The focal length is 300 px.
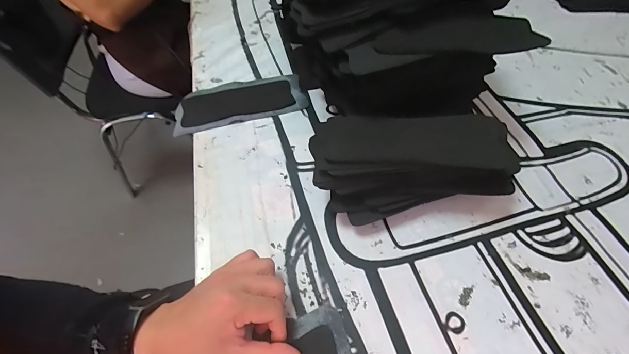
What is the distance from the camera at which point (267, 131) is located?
485 millimetres

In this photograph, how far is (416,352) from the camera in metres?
0.307

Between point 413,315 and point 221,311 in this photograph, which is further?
point 413,315

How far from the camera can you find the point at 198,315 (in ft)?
0.880

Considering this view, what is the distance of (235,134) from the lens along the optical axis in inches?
19.07

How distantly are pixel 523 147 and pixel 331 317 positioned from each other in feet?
1.227

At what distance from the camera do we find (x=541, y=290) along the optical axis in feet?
1.116

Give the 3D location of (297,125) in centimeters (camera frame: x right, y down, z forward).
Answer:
(-2.8, -8.7, 50.1)

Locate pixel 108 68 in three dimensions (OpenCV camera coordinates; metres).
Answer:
(-0.728, -0.382, 1.057)

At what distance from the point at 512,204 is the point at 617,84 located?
0.384 m

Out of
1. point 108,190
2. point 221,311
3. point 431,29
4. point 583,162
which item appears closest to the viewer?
point 221,311

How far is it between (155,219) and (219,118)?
1.154m

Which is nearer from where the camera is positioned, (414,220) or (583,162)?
(414,220)

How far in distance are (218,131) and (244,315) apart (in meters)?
0.309

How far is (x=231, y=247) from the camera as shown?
375mm

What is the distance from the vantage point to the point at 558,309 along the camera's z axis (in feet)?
1.074

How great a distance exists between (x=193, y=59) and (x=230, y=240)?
1.387 feet

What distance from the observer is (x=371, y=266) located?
0.357m

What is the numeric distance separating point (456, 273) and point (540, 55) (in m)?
0.510

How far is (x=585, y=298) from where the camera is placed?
33.3 cm

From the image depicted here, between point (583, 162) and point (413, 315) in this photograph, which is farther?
point (583, 162)

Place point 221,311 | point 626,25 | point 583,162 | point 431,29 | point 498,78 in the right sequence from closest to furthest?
point 221,311 < point 431,29 < point 583,162 < point 498,78 < point 626,25

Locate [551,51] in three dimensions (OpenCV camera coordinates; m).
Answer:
(0.477, -0.252, 0.601)
